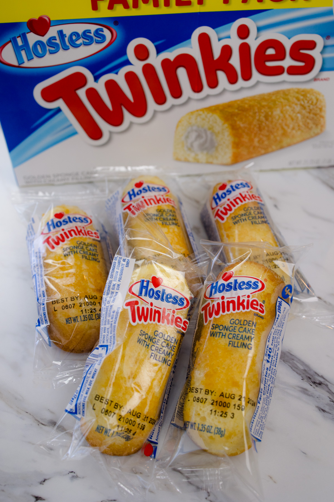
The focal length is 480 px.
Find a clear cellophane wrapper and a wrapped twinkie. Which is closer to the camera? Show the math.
Clear cellophane wrapper: pixel (65, 274), depth ≈ 29.8 cm
Wrapped twinkie: pixel (136, 342), depth ≈ 25.9 cm
Depths: 25.9 < 29.8
Answer: wrapped twinkie
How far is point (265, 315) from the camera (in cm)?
26.6
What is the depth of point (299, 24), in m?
0.327
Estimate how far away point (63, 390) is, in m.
0.286
